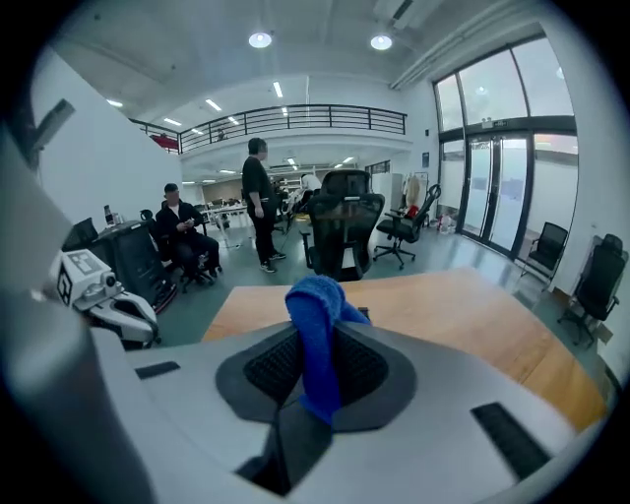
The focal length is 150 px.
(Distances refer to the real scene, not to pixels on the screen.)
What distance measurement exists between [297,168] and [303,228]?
16.973ft

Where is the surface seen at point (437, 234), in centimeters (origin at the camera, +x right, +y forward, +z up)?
(289.4, 296.5, 30.2)

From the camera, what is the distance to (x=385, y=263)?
2.027m

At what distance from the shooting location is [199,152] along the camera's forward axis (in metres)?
3.641

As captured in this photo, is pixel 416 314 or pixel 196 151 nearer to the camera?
pixel 416 314

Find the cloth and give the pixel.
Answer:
(315, 309)

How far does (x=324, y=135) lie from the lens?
3887 millimetres

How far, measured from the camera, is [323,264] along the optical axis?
1.116 metres

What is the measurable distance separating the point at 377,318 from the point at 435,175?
502.9 cm

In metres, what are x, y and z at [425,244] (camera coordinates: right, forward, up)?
(2.144, 2.527, 0.055)

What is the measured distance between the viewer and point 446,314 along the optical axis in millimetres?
308

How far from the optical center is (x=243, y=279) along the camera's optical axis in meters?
1.891

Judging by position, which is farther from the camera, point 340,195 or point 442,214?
point 442,214

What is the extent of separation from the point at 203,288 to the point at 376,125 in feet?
20.226

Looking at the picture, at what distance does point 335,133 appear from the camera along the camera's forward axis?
12.448 ft

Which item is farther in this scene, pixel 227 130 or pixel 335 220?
pixel 227 130

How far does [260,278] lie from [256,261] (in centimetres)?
53.6

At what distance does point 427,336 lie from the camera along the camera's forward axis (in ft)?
0.879
